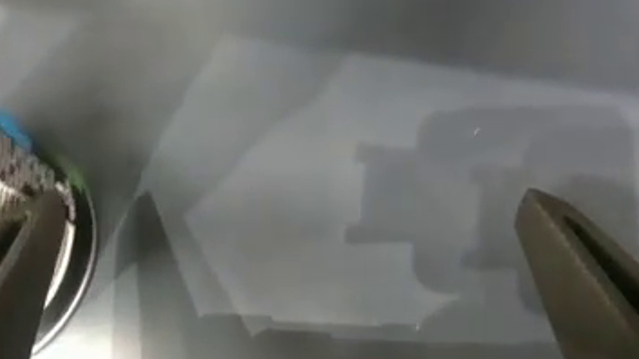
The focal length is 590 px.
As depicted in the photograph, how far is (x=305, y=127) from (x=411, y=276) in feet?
0.155

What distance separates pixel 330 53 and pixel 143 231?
0.227 feet

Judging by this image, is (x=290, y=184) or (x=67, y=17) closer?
(x=290, y=184)

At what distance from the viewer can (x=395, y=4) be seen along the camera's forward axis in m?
0.171

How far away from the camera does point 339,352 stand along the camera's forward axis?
13.5cm

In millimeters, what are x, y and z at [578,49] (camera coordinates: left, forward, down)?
(-64, 162, -32)

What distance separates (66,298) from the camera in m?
0.144

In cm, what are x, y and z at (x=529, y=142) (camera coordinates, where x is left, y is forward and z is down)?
(-5.0, 15.3, -0.8)

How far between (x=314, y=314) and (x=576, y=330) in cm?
5.6

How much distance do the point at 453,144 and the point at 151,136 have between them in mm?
79

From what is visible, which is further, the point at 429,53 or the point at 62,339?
the point at 429,53

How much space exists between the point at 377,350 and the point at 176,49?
0.329 feet

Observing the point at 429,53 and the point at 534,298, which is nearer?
the point at 534,298

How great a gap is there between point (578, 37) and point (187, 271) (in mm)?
115

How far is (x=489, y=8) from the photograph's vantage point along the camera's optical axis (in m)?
0.169

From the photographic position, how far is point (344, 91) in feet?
0.532

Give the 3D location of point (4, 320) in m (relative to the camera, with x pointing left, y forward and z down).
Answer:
(0.050, 0.087, 0.022)

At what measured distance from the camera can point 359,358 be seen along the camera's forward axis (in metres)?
0.134

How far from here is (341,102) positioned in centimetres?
16.1

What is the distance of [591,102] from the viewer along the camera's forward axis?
0.156m

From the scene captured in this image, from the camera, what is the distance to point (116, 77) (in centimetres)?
17.0
